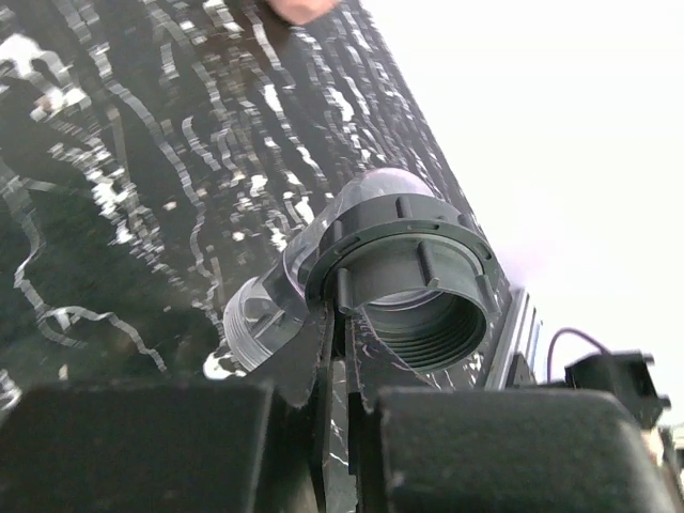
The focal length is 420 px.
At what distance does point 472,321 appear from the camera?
0.143 m

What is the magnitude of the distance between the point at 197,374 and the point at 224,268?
0.068m

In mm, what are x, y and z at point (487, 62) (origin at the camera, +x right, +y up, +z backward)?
(233, 319, -666)

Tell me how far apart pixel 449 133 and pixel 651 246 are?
367 millimetres

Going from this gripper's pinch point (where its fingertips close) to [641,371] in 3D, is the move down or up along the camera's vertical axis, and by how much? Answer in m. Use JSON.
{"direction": "down", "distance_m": 0.095}

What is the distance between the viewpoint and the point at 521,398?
0.114 ft

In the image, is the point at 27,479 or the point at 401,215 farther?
the point at 401,215

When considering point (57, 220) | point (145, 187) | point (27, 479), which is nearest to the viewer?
point (27, 479)

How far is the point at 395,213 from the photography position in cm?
13.6

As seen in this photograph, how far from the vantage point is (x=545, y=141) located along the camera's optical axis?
2.178ft

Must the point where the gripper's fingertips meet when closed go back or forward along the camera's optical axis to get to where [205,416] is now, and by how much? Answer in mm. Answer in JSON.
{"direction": "back", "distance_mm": 110}

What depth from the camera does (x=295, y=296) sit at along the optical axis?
0.172m

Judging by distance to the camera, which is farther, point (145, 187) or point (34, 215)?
point (145, 187)

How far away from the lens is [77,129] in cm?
21.6

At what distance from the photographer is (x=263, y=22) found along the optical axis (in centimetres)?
40.3

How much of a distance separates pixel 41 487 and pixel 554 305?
0.826m

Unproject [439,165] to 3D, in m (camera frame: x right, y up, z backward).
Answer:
(0.152, 0.150, -0.655)

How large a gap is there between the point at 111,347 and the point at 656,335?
79.7 cm

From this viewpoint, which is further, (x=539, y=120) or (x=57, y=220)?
(x=539, y=120)

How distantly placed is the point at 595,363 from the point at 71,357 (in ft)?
1.529

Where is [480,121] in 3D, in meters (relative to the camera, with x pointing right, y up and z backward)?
(0.231, 0.235, -0.700)

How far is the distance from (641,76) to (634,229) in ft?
0.734

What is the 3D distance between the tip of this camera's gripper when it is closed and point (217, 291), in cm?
12.2

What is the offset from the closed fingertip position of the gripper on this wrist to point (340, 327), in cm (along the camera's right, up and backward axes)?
(0.1, -0.2, 1.7)

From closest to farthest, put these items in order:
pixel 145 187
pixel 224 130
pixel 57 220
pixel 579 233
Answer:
pixel 57 220 < pixel 145 187 < pixel 224 130 < pixel 579 233

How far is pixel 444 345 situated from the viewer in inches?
5.94

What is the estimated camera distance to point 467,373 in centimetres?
46.3
